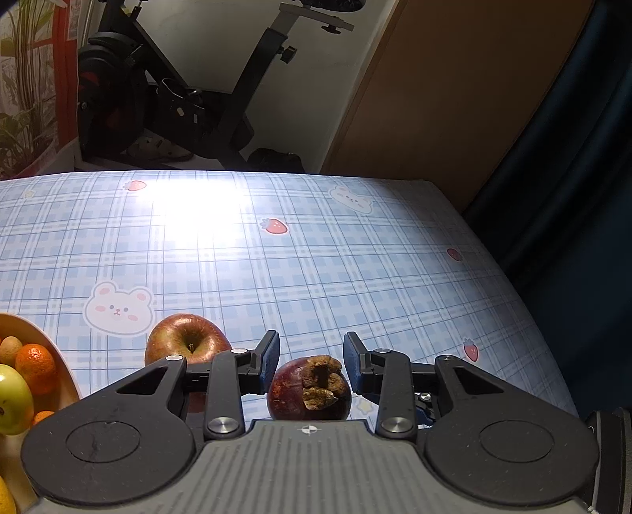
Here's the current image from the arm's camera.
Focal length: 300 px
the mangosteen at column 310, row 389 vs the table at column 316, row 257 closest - the mangosteen
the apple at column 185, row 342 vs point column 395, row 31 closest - the apple at column 185, row 342
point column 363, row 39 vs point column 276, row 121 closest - point column 363, row 39
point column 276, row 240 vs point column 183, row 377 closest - point column 183, row 377
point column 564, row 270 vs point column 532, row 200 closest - point column 564, row 270
